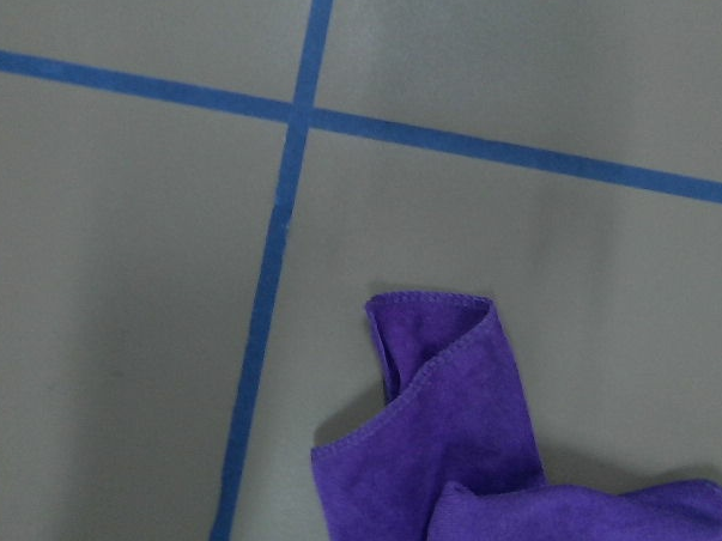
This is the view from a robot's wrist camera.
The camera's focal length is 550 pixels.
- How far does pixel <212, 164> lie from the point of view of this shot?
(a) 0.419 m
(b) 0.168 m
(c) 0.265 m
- (c) 0.265 m
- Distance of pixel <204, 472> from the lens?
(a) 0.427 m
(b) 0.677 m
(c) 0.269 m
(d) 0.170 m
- (c) 0.269 m
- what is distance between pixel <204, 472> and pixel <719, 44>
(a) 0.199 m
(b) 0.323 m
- (b) 0.323 m
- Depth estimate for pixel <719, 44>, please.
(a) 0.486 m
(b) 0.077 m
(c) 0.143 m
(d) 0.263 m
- (d) 0.263 m
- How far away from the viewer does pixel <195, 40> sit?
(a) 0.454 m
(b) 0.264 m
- (b) 0.264 m
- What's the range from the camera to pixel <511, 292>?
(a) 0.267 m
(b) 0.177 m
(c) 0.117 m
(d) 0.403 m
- (a) 0.267 m
